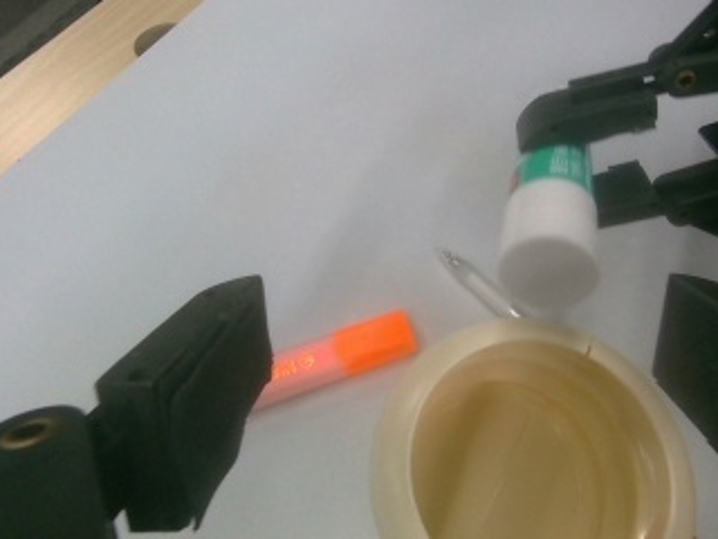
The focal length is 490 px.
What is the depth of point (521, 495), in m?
0.23
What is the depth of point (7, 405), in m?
0.25
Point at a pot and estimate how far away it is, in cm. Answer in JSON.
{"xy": [535, 439], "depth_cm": 24.1}
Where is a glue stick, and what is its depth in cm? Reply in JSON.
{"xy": [550, 225], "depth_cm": 15.1}
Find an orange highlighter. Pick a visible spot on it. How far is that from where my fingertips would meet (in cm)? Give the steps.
Where the fingertips would meet: pixel (457, 302), depth ≈ 11.4 cm
Orange highlighter: pixel (339, 358), depth ≈ 24.8 cm
Forward = object depth - fingertip depth = 24.8 - 11.4 = 13.4 cm
Right of the fingertips ≈ -4.8 cm
Down from the fingertips ≈ 3.7 cm
Total distance = √(forward² + right² + down²) = √(13.4² + (-4.8)² + 3.7²) = 14.7 cm
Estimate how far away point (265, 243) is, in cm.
29.3
